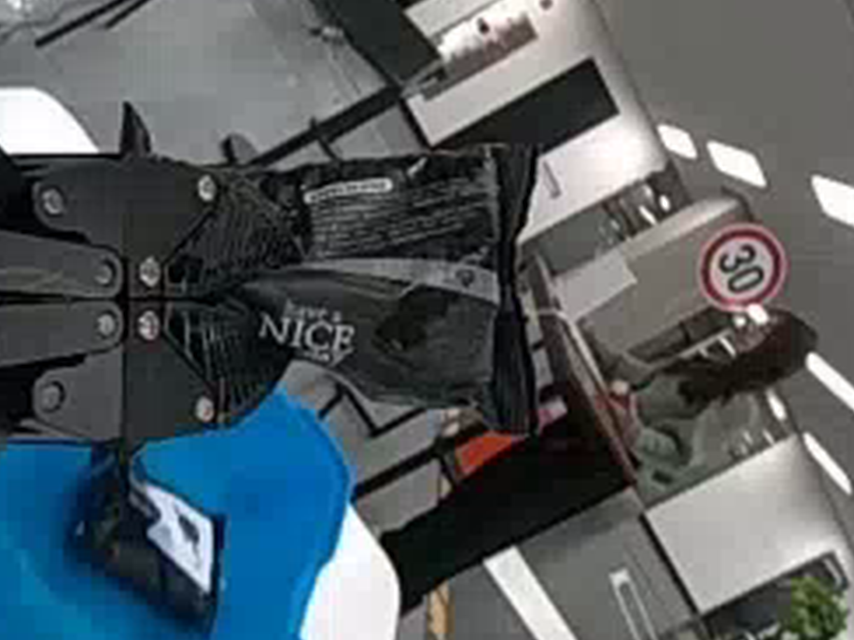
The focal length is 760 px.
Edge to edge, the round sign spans 0.41 m.
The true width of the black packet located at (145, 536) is 0.10 m.
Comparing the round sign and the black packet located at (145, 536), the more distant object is the round sign.
